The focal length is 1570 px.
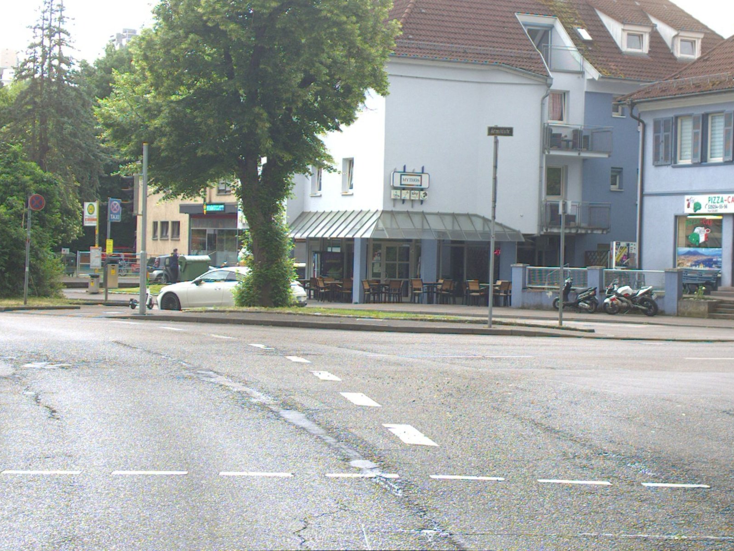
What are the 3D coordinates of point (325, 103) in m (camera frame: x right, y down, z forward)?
(-1.04, -4.31, 39.60)

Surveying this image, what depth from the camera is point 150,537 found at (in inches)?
324

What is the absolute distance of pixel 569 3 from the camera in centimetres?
6273

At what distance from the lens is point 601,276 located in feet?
166

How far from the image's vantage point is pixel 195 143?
124 feet

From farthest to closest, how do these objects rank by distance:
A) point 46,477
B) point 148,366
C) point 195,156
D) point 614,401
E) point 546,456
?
1. point 195,156
2. point 148,366
3. point 614,401
4. point 546,456
5. point 46,477

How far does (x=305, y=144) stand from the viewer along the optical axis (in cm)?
3884

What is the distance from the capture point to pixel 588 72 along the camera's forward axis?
60258 millimetres

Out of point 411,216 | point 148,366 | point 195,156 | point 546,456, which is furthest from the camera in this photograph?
point 411,216

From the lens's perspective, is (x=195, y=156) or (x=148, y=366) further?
(x=195, y=156)

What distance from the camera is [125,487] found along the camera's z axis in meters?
9.80

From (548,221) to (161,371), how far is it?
40.3 m

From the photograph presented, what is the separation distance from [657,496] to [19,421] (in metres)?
6.07

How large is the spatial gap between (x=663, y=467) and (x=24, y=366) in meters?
10.7

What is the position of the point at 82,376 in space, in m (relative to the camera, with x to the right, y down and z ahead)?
(-3.33, 1.17, 18.39)

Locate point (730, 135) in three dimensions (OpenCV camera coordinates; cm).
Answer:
(1195, -458, 5179)

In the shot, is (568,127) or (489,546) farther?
(568,127)

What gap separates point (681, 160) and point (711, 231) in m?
2.84

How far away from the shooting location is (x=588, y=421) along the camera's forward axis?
14916 mm

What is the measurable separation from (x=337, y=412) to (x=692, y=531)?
648 cm

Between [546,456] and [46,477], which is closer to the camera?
[46,477]

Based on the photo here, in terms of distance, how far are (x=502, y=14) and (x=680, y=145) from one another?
34.3ft

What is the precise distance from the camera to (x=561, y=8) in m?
62.3
